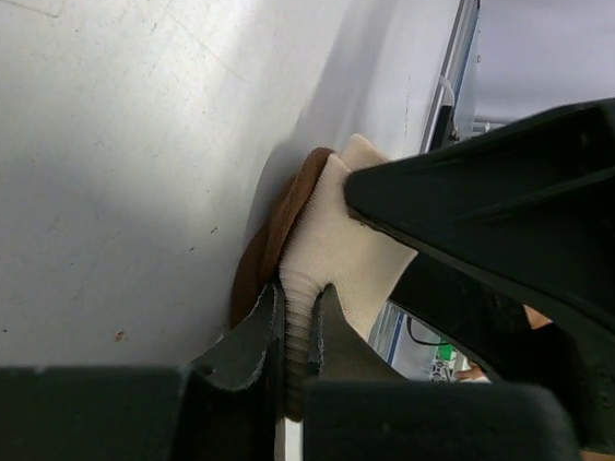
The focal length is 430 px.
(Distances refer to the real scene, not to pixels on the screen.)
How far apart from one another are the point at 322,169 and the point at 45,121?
0.285ft

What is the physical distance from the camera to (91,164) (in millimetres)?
87

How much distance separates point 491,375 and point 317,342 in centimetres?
12.5

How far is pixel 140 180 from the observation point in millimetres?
99

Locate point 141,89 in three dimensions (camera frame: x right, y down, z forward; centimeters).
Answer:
(-3.6, -3.1, 9.5)

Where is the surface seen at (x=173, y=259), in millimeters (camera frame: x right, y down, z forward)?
(-35, 8, 113)

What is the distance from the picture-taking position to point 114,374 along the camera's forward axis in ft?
0.113

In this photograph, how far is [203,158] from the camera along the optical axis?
118mm

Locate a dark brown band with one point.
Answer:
[261,253]

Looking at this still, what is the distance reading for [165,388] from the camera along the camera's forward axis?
34 millimetres

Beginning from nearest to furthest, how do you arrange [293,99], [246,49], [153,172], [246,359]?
[246,359], [153,172], [246,49], [293,99]

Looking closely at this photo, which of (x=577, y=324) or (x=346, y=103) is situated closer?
(x=577, y=324)

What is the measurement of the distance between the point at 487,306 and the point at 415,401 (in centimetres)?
17.2

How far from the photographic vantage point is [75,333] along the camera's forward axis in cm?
9.0

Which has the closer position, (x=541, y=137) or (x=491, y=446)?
(x=491, y=446)

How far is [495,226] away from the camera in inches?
4.88

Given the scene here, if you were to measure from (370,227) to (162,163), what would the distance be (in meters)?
0.071

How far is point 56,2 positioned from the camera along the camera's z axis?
0.076 meters
